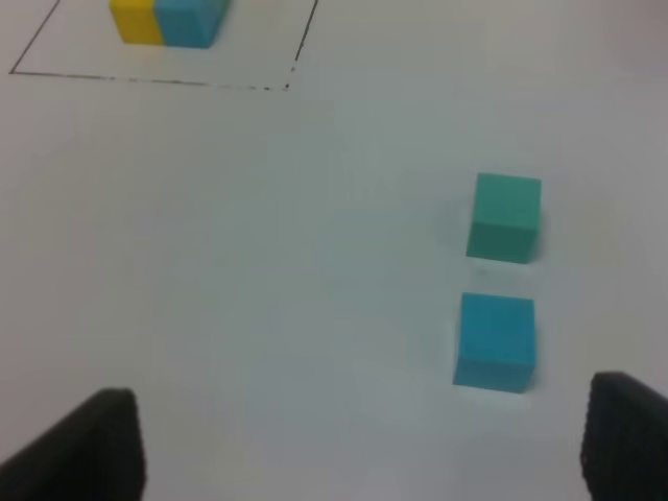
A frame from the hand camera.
the blue cube located at (496, 341) distance from viewpoint - 33.9 centimetres
shallower of the teal-green cube located at (504, 217) and pixel (29, 22) - the teal-green cube located at (504, 217)
pixel (36, 230) distance from lens - 44.3 centimetres
the blue cube located at (496, 341) → the teal-green cube located at (504, 217) length - 8.4 centimetres
d(pixel (428, 296), pixel (541, 260)) - 7.7 centimetres
straight-line distance pixel (29, 22) to pixel (36, 230) - 25.2 centimetres
more distant: pixel (428, 296) or pixel (63, 169) - pixel (63, 169)
